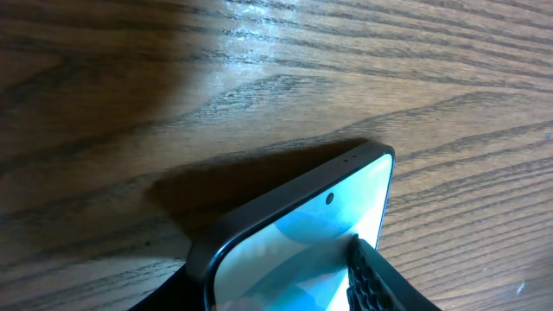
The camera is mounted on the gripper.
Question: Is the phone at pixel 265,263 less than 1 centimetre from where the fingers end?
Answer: no

